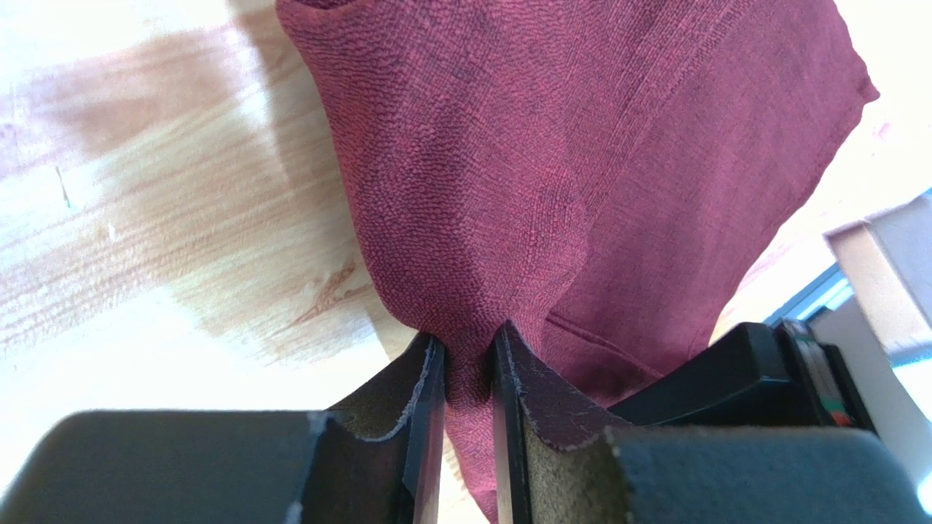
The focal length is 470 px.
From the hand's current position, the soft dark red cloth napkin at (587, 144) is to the right.
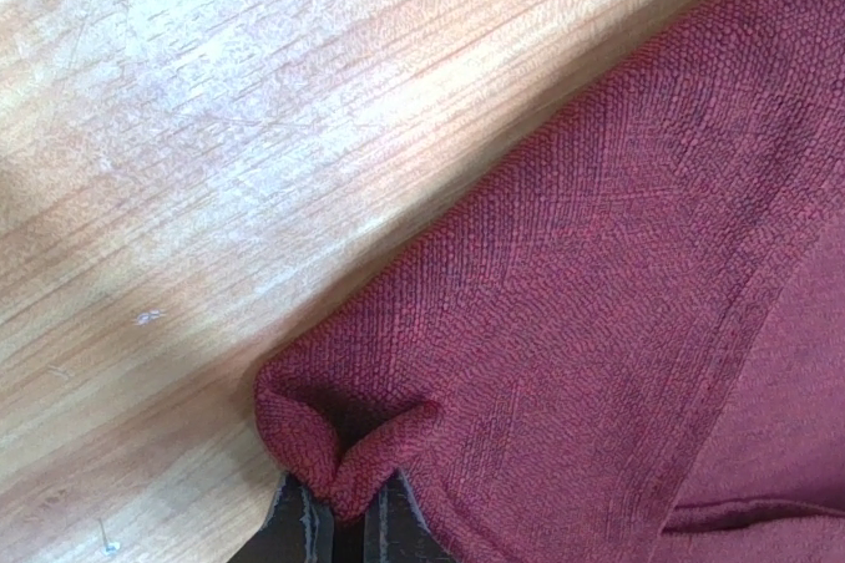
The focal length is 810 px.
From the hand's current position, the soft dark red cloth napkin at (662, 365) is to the right.
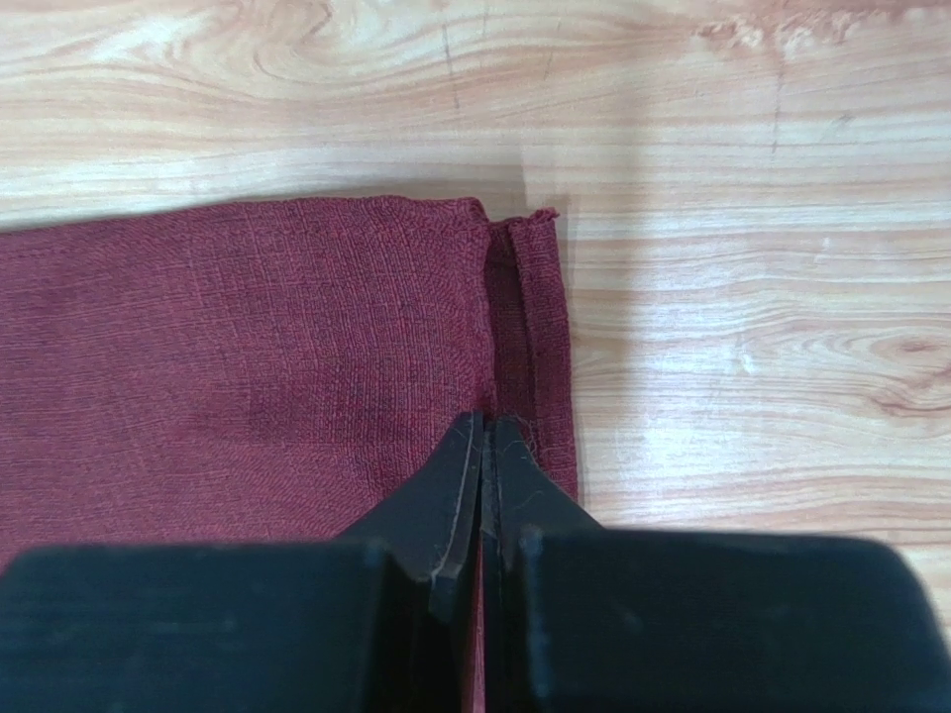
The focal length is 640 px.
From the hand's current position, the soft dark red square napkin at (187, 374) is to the left.
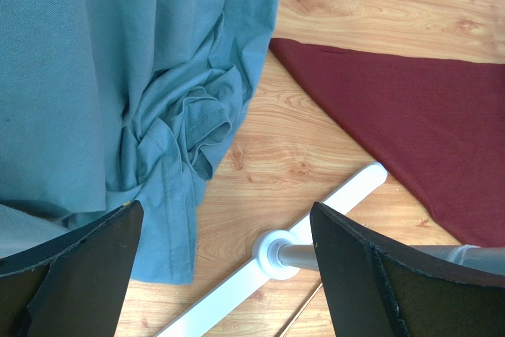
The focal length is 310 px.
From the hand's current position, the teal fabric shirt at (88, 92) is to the left.
